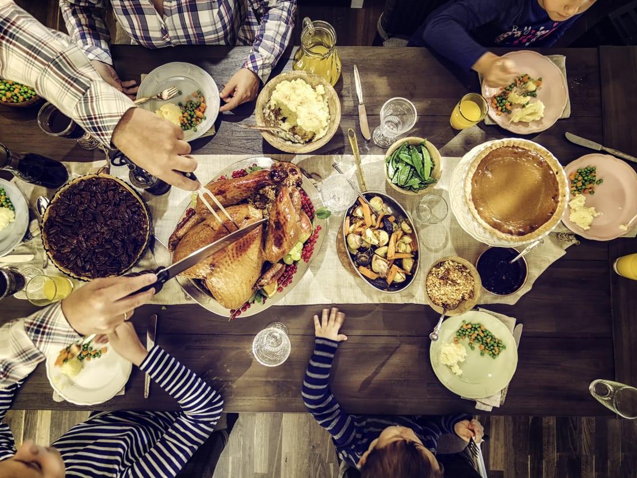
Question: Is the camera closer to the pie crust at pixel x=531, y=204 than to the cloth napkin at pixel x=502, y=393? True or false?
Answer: True.

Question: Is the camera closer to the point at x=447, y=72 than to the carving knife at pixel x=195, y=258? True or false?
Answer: False.

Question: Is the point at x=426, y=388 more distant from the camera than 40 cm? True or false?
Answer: True.

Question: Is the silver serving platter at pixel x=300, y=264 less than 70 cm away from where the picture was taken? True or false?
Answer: False.

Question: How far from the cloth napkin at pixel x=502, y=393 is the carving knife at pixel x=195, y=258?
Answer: 84.9 cm.

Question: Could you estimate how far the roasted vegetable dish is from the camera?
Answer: 103.7 cm.

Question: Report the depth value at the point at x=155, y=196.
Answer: 111.0 cm.

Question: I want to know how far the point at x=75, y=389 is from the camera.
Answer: 104.8 cm.

